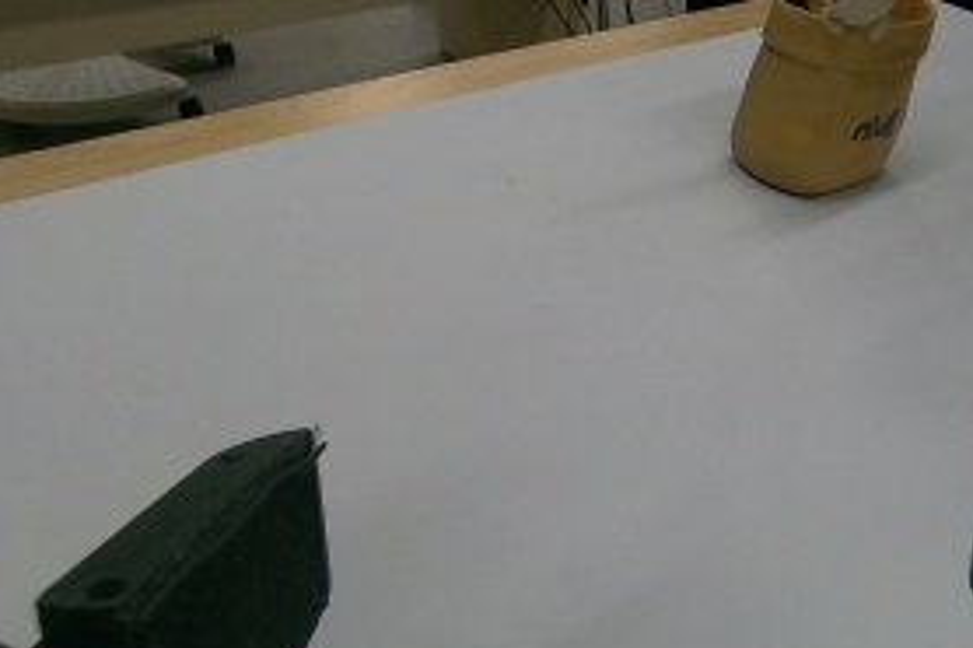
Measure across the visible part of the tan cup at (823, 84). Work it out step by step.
Actual size ≈ 7.2 cm
Opposite edges: (757, 63), (904, 110)
Size in pixels = √((904 - 757)² + (110 - 63)²) = 154 px
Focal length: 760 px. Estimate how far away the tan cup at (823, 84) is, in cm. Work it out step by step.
Distance from the camera = focal length · actual size / size in pixels = 760 · 7.2 / 154 = 35.5 cm
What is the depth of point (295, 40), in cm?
205.4
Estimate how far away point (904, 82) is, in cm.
34.5
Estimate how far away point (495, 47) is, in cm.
183.8
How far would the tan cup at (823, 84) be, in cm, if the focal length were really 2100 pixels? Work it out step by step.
Distance from the camera = focal length · actual size / size in pixels = 2100 · 7.2 / 154 = 98.2 cm
